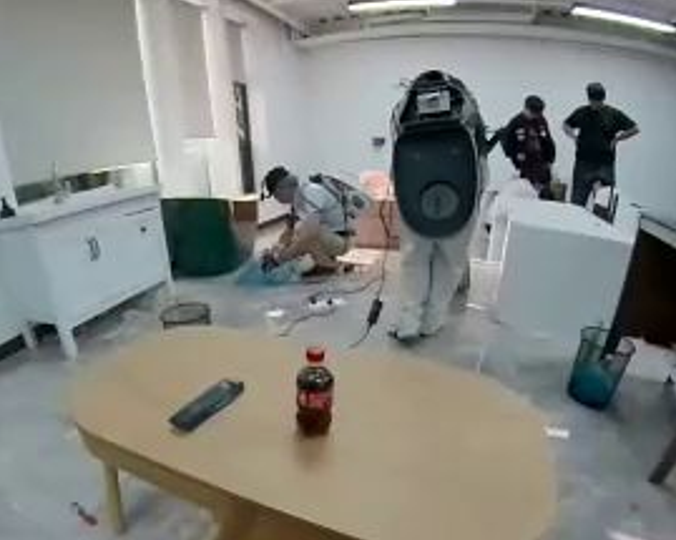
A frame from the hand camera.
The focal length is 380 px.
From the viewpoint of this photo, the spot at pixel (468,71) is five hundred twenty-three centimetres away.
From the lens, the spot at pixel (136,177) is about three hundred five centimetres away.
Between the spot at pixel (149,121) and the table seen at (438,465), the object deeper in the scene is the spot at pixel (149,121).
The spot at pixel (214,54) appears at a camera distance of three hundred ninety-three centimetres.
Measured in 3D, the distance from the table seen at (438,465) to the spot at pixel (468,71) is five hundred seventy-nine centimetres.
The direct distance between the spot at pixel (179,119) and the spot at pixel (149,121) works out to twenty-nine centimetres.
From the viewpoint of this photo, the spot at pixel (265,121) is four hundred ninety-one centimetres away.
